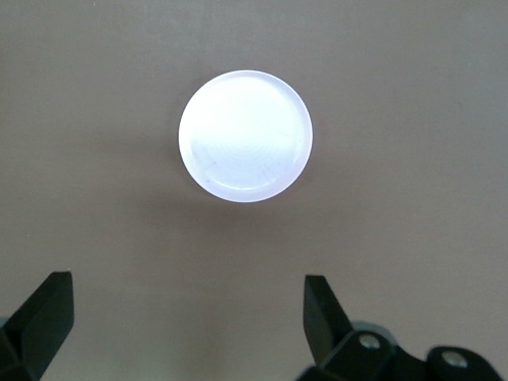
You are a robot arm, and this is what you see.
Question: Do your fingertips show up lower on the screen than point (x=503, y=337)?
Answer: No.

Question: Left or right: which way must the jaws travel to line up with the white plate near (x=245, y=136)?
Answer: Right, as far as I can tell.

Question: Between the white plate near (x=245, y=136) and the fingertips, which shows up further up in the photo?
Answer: In the photo, the white plate near (x=245, y=136) appears further up.

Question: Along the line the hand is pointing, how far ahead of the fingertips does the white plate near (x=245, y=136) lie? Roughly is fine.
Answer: 0.39 m along the approach axis.

